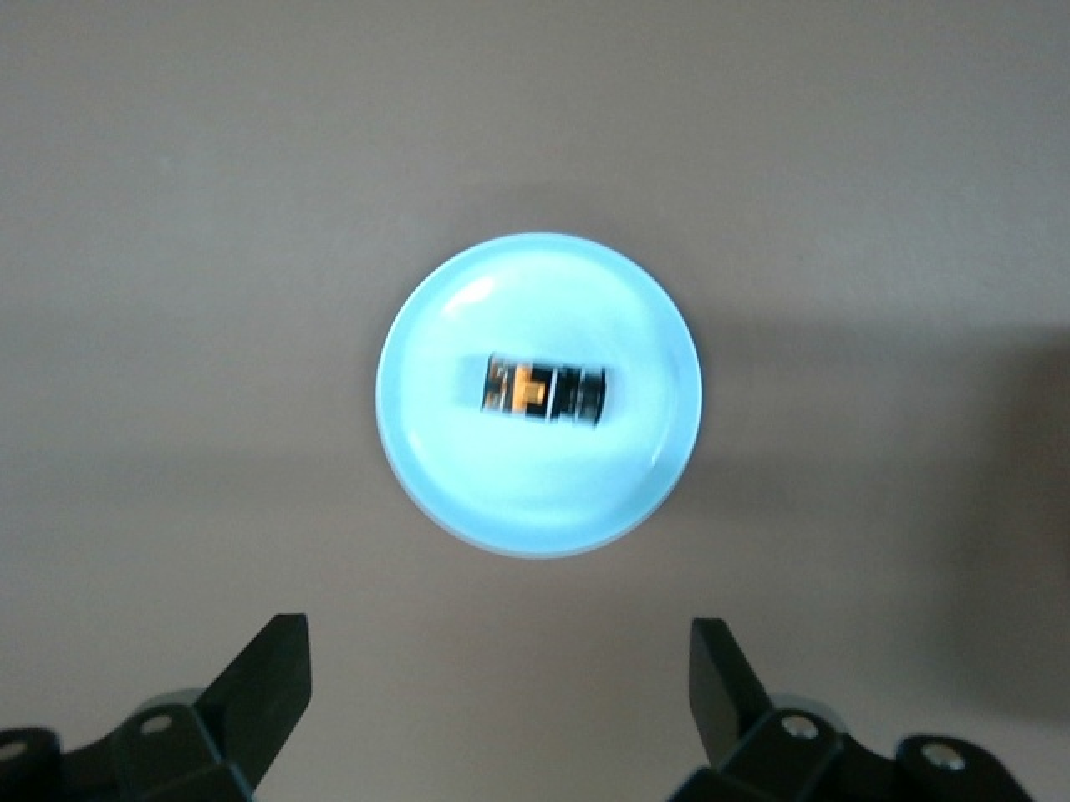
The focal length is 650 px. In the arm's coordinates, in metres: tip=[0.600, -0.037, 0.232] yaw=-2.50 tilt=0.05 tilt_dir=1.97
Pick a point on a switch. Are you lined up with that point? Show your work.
Switch: pixel (544, 390)
Spot straight below the gripper: (528, 458)
Gap right in the image ≈ 0.011 m
Gap up in the image ≈ 0.044 m
Image right, in the arm's axes = (cos(yaw), sin(yaw)) = (cos(-2.50), sin(-2.50)) = (-0.801, -0.598)
Image up, in the arm's axes = (-sin(yaw), cos(yaw)) = (0.598, -0.801)
Move = gap right × image right + gap up × image up = 0.011 × (-0.801, -0.598) + 0.044 × (0.598, -0.801) = (0.018, -0.042) m
New position = tip + move = (0.600, -0.037) + (0.018, -0.042) = (0.618, -0.079) m
Distance to move = √(0.018² + (-0.042)²) = 0.046 m
Lined up (within 0.02 m)? 0.046 ≥ 0.02, so no
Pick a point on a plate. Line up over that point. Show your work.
Plate: pixel (452, 485)
Spot straight below the gripper: (528, 458)
Gap right in the image ≈ -0.047 m
Gap up in the image ≈ -0.016 m
Image right, in the arm's axes = (cos(yaw), sin(yaw)) = (cos(-2.50), sin(-2.50)) = (-0.801, -0.598)
Image up, in the arm's axes = (-sin(yaw), cos(yaw)) = (0.598, -0.801)
Move = gap right × image right + gap up × image up = -0.047 × (-0.801, -0.598) + (-0.016) × (0.598, -0.801) = (0.028, 0.041) m
New position = tip + move = (0.600, -0.037) + (0.028, 0.041) = (0.628, 0.004) m
Distance to move = √(0.028² + 0.041²) = 0.050 m
Lined up before the move (within 0.02 m)? 0.050 ≥ 0.02, so no
